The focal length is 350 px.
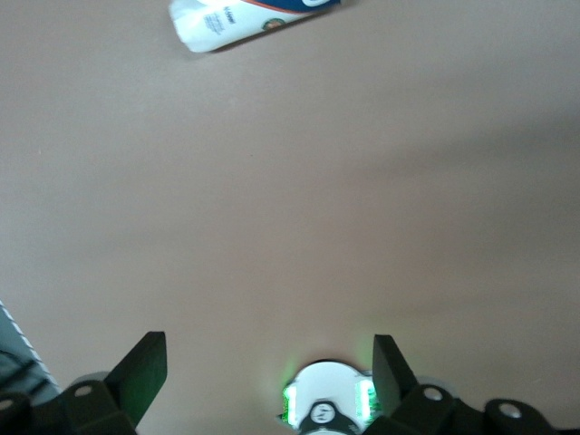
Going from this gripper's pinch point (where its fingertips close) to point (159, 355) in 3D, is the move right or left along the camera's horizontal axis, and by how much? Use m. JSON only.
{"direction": "left", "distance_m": 0.045}

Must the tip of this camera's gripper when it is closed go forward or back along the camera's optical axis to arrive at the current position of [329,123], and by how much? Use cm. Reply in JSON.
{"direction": "forward", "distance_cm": 36.5}

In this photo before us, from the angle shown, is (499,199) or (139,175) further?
(139,175)

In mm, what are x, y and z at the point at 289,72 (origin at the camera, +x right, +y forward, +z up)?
(-5, 507, 215)

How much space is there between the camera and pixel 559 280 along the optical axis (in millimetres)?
593

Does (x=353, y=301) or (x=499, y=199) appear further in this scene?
(x=353, y=301)

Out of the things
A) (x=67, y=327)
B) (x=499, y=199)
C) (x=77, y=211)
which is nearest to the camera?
(x=499, y=199)

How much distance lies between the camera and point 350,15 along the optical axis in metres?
0.471

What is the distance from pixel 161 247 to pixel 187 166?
0.169 meters

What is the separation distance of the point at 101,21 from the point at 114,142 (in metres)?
0.176

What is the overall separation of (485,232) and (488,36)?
0.955ft

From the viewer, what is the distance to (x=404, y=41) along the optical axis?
477 millimetres

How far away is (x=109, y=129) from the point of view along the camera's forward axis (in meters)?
0.566

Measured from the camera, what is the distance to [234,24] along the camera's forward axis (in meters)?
0.434

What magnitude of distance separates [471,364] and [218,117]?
2.150 ft

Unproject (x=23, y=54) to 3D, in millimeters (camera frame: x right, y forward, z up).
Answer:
(-412, 533, 254)

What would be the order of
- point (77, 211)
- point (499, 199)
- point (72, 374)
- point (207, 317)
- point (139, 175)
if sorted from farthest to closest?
point (72, 374) → point (207, 317) → point (77, 211) → point (139, 175) → point (499, 199)

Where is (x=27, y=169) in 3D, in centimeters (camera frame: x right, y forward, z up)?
(-46.3, 60.8, 9.2)

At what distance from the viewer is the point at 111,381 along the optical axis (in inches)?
4.54

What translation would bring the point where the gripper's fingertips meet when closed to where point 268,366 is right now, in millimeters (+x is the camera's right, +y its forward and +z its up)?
(-40, 570, -242)

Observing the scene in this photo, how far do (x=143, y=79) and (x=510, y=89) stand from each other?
53.4 cm

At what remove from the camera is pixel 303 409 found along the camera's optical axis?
25.98 inches

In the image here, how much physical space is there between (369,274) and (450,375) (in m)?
0.289

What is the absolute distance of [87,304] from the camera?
0.716 meters

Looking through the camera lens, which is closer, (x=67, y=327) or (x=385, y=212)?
(x=385, y=212)

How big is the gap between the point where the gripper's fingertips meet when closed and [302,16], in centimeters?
41.9

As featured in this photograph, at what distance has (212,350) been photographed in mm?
731
